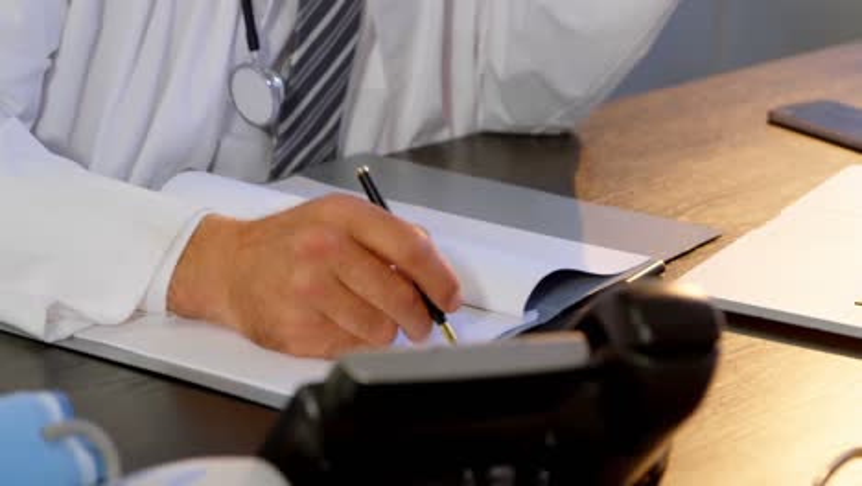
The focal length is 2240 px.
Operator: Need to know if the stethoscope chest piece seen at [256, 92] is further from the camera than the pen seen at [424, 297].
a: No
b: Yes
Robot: b
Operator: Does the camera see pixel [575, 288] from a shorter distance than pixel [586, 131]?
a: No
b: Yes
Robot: b
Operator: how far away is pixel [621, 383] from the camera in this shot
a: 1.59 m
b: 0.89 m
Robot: b
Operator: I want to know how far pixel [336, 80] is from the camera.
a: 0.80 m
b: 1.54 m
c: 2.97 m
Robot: b
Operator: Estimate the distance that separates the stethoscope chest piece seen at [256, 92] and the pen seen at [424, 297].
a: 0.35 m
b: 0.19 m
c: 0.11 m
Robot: a
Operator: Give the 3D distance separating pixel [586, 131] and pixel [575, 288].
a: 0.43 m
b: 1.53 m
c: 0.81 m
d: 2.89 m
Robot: a
